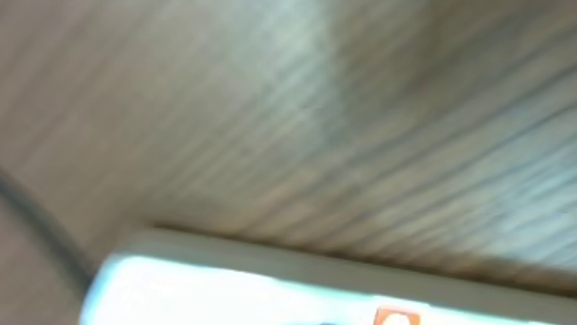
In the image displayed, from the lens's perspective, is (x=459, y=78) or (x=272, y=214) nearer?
(x=459, y=78)

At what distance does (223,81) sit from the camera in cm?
17.2

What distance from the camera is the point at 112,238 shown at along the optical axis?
21.2 cm

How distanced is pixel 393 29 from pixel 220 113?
62 mm

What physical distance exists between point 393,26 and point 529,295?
0.357 feet

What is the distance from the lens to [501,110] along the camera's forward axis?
15.7cm

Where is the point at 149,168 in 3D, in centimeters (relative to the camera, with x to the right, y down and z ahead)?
(-4.8, 0.3, 19.3)

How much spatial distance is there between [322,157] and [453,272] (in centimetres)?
6.6

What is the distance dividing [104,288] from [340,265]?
85 millimetres

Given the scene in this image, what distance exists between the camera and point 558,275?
180 millimetres

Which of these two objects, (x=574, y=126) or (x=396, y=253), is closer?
(x=574, y=126)

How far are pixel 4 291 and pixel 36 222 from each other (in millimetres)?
46

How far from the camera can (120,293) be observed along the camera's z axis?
0.19 meters

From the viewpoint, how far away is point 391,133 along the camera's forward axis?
0.17 metres

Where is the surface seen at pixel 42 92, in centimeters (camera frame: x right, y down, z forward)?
(-8.1, -2.3, 18.7)

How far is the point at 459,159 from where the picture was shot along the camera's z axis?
167 mm

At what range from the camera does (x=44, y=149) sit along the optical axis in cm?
19.8

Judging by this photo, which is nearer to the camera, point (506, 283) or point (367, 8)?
point (367, 8)

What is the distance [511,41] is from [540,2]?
0.042 ft

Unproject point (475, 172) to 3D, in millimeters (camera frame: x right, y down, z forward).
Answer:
(63, 3, 168)

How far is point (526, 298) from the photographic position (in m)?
0.18
